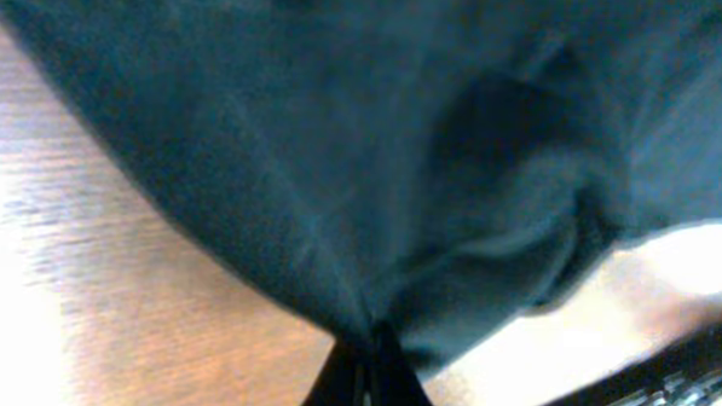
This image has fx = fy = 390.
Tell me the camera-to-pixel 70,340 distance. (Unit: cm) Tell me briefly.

That's 9.1 cm.

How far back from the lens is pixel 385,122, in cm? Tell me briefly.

Close to 9.2 cm.

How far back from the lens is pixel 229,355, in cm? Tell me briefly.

11.4 cm or so.

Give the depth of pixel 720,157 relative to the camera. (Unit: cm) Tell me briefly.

Maybe 15.5 cm.

